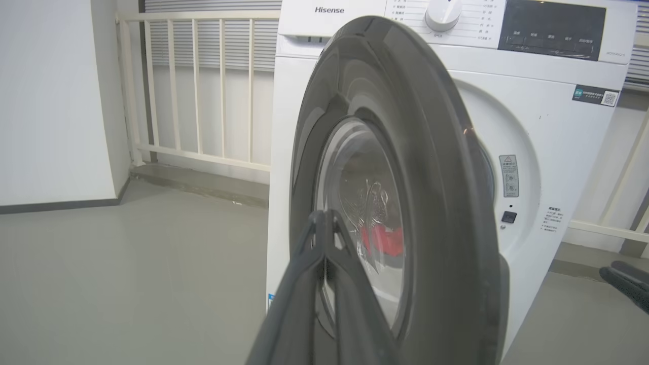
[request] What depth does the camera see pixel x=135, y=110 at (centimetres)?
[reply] 170.4 centimetres.
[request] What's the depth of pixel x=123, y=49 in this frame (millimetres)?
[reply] 1536 millimetres.
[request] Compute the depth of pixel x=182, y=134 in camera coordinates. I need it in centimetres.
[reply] 172.4 centimetres.
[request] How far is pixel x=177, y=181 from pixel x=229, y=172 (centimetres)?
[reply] 36.1 centimetres.
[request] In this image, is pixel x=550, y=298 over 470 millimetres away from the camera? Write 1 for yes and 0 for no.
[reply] 1
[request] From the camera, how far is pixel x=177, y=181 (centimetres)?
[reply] 173.4 centimetres.
